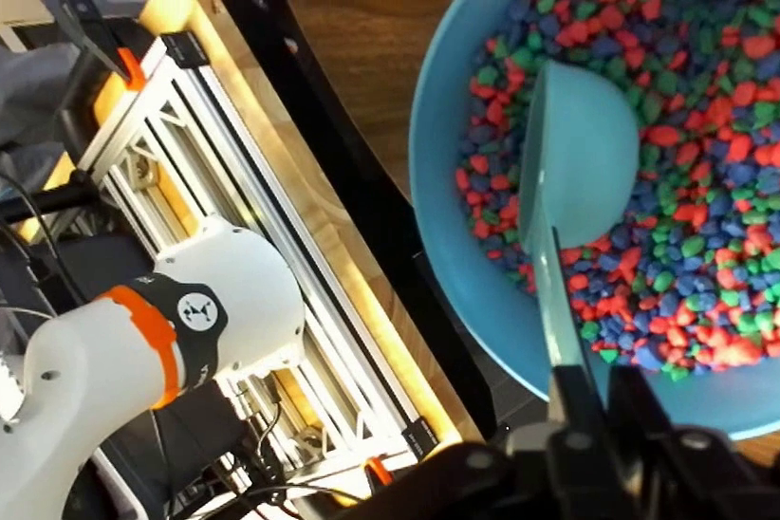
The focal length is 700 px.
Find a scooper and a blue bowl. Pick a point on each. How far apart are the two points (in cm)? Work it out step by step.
Scooper: at (580, 143), depth ≈ 21.6 cm
Blue bowl: at (749, 401), depth ≈ 23.3 cm
Difference across the image ≈ 10.1 cm
Depth difference = 23.3 - 21.6 = 1.7 cm
Straight-line distance = sqrt(difference across the image^2 + depth difference^2) = sqrt(10.1^2 + 1.7^2) = 10.2 cm
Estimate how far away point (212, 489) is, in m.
1.002
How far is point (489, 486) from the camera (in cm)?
11.5
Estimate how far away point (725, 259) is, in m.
0.245
